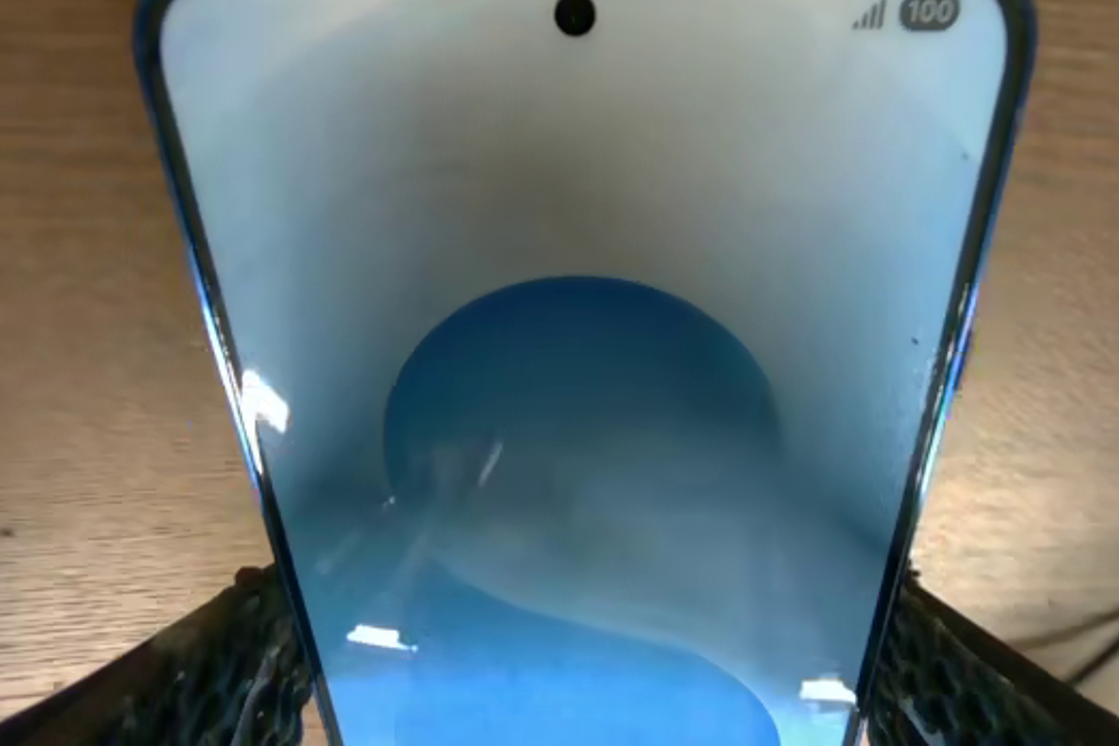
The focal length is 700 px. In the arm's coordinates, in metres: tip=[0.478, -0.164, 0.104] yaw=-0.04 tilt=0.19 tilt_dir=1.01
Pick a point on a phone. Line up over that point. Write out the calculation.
Phone: pixel (584, 361)
Where the gripper would land: (597, 608)
Offset right in the image ~ -0.003 m
Offset up in the image ~ 0.038 m
Image right, in the arm's axes = (cos(yaw), sin(yaw)) = (cos(-0.04), sin(-0.04)) = (0.999, -0.040)
Image up, in the arm's axes = (-sin(yaw), cos(yaw)) = (0.040, 0.999)
Move = offset right * image right + offset up * image up = -0.003 * (0.999, -0.040) + 0.038 * (0.040, 0.999) = (-0.001, 0.038) m
New position = tip + move = (0.478, -0.164) + (-0.001, 0.038) = (0.477, -0.126) m
Length of the move = sqrt((-0.001)**2 + 0.038**2) = 0.038 m
Lined up already (within 0.02 m)? 0.038 >= 0.02, so no
